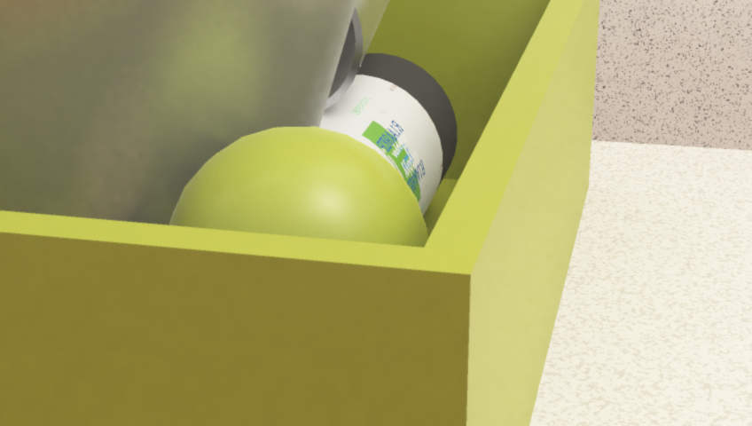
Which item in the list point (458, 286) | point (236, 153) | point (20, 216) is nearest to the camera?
point (458, 286)

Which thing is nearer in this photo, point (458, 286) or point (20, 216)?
point (458, 286)

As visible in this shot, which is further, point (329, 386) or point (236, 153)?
point (236, 153)

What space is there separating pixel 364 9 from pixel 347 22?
0.351 ft

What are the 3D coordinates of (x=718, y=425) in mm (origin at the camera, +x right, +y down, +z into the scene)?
(120, 74, 486)

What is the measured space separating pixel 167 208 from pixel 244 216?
5.5 centimetres

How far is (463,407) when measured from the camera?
0.320 m

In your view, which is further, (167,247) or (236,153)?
(236,153)

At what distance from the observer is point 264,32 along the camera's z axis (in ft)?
1.315

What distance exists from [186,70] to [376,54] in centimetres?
26.5

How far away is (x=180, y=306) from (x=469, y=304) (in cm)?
6.9

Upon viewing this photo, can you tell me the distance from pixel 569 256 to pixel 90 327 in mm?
322

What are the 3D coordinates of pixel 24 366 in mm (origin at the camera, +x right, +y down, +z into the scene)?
(-87, 38, 343)

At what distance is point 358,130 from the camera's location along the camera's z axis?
1.813 feet

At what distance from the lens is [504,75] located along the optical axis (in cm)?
69.1

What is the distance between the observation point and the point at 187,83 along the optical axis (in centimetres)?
39.8

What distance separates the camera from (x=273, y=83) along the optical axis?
1.373 ft

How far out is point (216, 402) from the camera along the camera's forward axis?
0.334 meters

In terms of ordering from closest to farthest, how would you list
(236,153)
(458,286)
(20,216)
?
(458,286), (20,216), (236,153)

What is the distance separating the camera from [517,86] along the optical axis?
45.0 cm

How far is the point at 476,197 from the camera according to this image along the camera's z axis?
35.3 centimetres

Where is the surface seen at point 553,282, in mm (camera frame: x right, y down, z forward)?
(69, 27, 540)

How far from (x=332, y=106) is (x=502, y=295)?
218 millimetres
